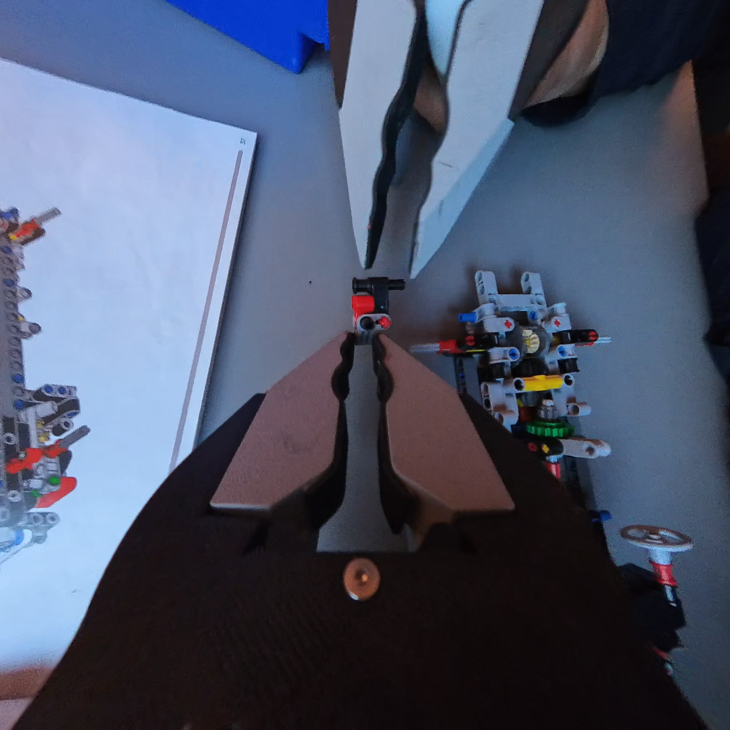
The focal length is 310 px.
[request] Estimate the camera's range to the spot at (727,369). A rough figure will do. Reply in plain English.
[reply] Roughly 22 centimetres.
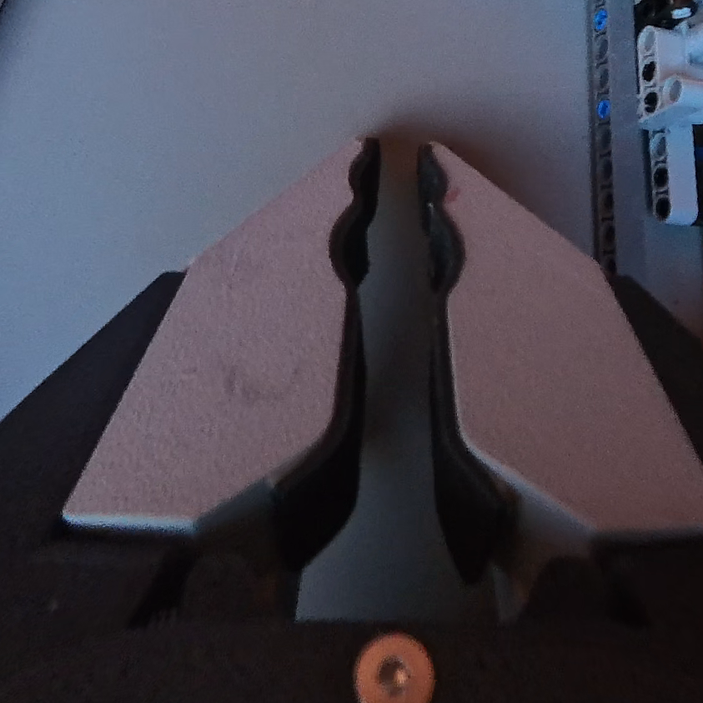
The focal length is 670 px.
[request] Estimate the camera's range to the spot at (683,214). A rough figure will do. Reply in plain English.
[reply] Roughly 16 centimetres.
